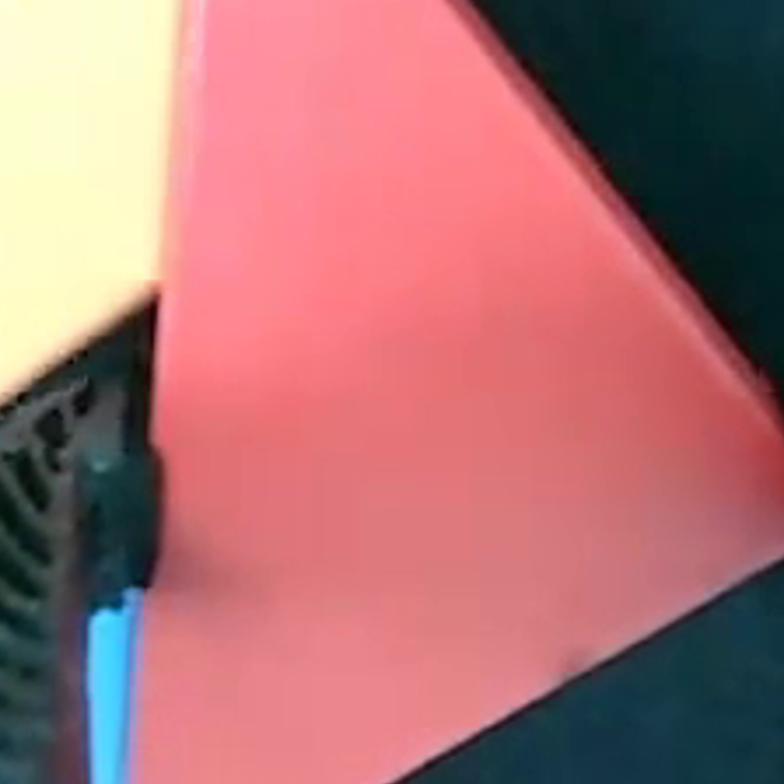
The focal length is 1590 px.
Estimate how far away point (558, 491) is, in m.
0.12
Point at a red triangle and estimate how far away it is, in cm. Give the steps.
Position in the image: (467, 442)
Endpoints: (157, 320), (734, 351)
Apparent span = sqrt((734 - 157)**2 + (351 - 320)**2) = 578 px
Physical span ~ 4.1 cm
Depth = focal length * physical span / apparent span = 1590 * 4.1 / 578 = 11.3 cm
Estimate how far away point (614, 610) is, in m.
0.12
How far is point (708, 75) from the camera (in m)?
0.12
